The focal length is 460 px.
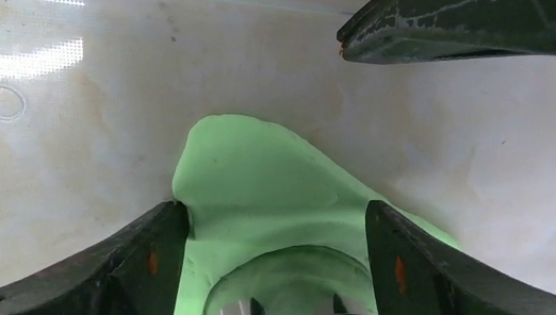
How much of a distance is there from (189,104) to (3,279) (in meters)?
0.090

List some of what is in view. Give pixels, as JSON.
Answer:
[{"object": "metal ring cutter", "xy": [290, 312]}]

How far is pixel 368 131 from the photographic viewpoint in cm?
14.8

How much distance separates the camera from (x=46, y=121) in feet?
0.419

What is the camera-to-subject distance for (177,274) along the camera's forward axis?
0.141 m

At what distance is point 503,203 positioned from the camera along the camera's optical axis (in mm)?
178

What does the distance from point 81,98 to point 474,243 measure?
0.156 meters

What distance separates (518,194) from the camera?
17.7 centimetres

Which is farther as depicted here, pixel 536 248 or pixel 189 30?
pixel 536 248

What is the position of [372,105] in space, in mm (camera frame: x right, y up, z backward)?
(29, 16, -143)

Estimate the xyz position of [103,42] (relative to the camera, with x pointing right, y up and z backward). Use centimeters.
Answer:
(-4.5, 3.0, -11.9)

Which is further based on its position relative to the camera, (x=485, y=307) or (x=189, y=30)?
(x=189, y=30)

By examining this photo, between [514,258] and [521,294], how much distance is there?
138mm

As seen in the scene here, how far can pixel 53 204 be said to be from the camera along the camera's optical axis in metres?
0.143

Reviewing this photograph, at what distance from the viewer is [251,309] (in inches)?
5.45

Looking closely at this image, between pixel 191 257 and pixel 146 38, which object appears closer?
pixel 146 38

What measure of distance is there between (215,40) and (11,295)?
3.05 inches

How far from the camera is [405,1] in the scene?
8.0cm
